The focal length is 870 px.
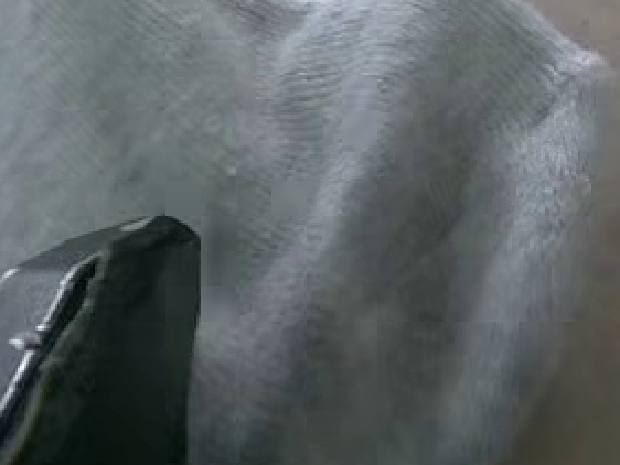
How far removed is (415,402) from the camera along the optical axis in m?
0.100

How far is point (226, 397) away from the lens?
0.105 m

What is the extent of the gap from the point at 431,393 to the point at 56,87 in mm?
80

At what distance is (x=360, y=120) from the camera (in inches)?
4.36

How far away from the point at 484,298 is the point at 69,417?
51 mm

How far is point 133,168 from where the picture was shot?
13.0cm

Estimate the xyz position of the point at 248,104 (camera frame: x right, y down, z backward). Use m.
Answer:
(-0.009, -0.019, -0.125)

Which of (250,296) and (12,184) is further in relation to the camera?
(12,184)

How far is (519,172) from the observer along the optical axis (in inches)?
4.13

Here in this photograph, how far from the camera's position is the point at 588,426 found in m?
0.100

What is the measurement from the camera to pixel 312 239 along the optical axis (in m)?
0.108

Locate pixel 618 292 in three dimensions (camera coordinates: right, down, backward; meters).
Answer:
(0.037, 0.007, -0.103)

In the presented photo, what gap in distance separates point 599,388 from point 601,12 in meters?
0.055

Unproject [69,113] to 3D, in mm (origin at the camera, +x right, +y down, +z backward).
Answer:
(-38, -19, -138)

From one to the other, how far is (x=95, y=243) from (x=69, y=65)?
0.065 metres

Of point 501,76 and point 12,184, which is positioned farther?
point 12,184

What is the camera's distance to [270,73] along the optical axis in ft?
0.418

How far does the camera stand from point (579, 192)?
0.339ft

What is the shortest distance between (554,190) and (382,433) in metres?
0.035

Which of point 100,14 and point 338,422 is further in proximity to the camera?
point 100,14

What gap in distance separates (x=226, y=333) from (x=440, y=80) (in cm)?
4.2
